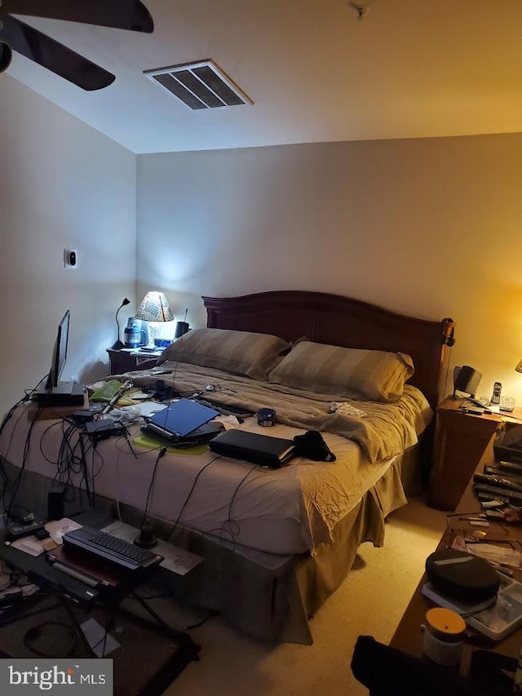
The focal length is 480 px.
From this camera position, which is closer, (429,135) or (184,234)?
(429,135)

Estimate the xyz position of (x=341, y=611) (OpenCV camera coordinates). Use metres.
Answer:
(0.34, 1.11, 2.03)

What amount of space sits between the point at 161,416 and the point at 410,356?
1853 mm

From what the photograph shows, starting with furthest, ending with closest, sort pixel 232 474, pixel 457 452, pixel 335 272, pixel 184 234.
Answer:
pixel 184 234 > pixel 335 272 > pixel 457 452 > pixel 232 474

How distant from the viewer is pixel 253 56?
8.50 feet

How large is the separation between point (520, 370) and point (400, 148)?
1.70 metres

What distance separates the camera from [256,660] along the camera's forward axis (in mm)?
1735

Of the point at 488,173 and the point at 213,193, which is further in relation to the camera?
the point at 213,193

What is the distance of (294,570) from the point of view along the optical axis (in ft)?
5.57

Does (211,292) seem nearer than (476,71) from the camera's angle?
No

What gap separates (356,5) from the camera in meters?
2.03

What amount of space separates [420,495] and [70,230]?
10.9 ft

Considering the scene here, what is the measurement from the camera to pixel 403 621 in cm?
111

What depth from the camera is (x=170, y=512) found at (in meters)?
1.93

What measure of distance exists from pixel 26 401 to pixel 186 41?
2.09m

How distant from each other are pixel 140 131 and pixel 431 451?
11.1 feet

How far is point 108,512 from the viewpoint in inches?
83.0

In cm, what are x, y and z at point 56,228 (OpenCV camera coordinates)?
(-160, -93, 377)

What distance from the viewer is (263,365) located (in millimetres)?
3412

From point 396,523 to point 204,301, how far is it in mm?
2413

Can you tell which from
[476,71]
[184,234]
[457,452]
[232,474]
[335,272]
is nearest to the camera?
[232,474]

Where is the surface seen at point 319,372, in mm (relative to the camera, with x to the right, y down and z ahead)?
(375, 158, 3094)

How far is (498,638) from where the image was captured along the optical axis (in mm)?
1040
